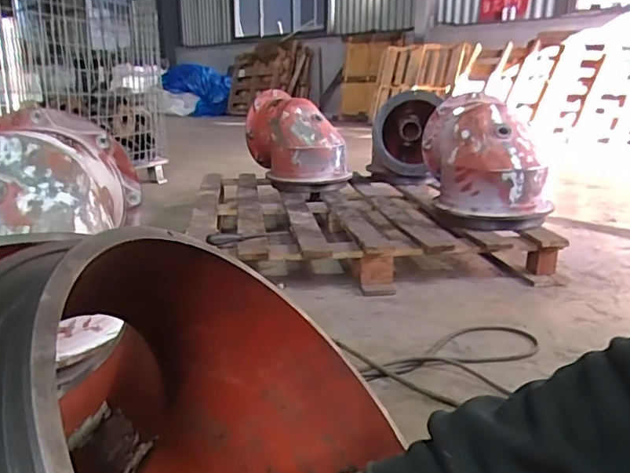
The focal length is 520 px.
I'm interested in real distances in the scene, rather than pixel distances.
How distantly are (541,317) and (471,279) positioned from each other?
0.857 feet

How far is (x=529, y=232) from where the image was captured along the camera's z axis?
4.679ft

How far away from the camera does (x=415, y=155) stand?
209.0 centimetres

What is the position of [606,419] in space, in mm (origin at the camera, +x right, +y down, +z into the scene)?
(161, 101, 287)

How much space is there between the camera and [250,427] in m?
0.474

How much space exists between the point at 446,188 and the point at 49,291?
1.375 meters

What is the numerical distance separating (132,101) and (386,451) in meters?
2.514

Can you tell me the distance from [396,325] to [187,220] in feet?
3.804

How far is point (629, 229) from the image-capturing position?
189.0cm

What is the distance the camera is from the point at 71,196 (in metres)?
0.819

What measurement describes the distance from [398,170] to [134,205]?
126.2cm

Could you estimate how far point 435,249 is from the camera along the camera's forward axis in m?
1.346

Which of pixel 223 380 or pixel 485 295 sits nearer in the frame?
pixel 223 380

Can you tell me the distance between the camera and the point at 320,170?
1926 millimetres

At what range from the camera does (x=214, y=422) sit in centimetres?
48.0

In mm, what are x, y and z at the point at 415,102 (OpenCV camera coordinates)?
(370, -494, 1907)

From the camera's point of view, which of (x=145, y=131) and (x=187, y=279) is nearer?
(x=187, y=279)

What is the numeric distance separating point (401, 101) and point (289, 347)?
1533 millimetres

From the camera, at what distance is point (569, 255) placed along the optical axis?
1.584 meters

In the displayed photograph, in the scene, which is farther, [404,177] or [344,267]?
[404,177]

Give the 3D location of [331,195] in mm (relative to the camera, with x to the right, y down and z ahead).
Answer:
(62, -152, 1930)

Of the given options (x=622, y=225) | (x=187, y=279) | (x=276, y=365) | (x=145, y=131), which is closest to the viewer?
(x=187, y=279)

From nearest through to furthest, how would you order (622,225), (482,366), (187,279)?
1. (187,279)
2. (482,366)
3. (622,225)
